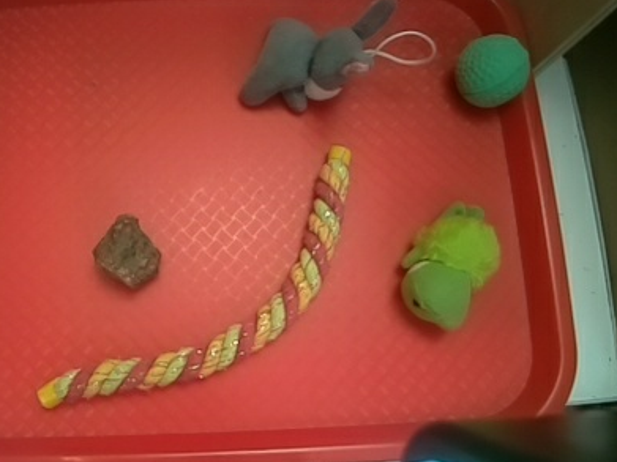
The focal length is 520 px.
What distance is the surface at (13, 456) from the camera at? roughly 239 mm
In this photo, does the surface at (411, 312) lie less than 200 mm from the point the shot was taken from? no
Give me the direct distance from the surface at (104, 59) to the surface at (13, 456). roughly 238 mm
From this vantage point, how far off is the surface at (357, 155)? roughly 331 mm
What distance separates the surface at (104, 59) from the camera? roughly 312 mm
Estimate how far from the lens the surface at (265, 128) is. roughly 322 mm
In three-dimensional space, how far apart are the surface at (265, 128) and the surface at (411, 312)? roughly 139 mm
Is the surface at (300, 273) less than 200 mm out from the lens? no
